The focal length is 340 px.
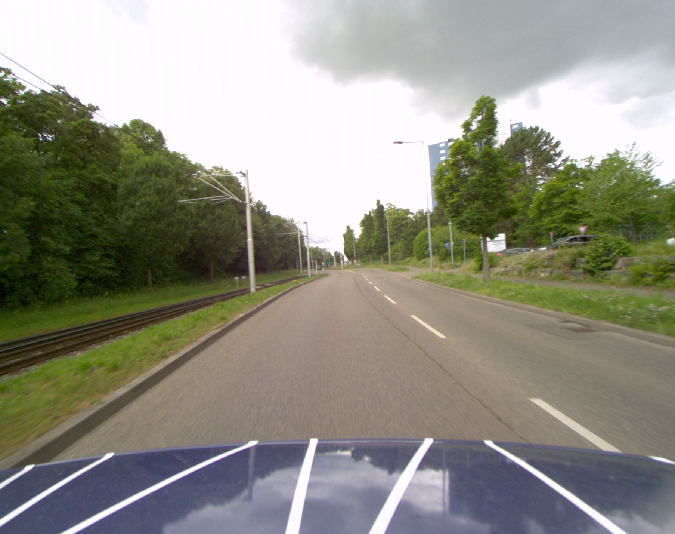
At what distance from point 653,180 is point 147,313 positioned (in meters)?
46.0

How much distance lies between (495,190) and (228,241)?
85.0ft

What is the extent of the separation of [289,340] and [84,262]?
820 inches

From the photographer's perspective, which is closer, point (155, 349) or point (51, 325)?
point (155, 349)

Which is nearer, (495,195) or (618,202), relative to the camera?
(495,195)

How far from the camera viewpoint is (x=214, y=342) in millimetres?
7048

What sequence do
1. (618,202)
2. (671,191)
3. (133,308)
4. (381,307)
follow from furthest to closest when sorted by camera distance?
(618,202) → (671,191) → (133,308) → (381,307)

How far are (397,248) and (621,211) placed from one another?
44.5 metres

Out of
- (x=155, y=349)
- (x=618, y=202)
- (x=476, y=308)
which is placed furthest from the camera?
(x=618, y=202)

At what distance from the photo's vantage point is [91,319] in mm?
14039

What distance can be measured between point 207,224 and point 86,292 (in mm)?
12883

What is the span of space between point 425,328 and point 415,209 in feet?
210

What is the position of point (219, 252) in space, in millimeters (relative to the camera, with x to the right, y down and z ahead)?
(-12051, -1430, 33315)

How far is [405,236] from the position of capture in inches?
3058

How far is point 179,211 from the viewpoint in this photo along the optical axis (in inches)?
895

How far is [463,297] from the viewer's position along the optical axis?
49.2ft

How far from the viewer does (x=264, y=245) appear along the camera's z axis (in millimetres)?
50085

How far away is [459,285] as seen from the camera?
682 inches

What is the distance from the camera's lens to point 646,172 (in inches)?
1317

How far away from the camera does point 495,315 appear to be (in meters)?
10.2

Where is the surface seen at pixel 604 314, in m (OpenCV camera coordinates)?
(6.08, 1.09, 8.29)

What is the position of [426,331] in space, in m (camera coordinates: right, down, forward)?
(2.07, 1.53, 8.28)

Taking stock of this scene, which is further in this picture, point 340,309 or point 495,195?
point 495,195
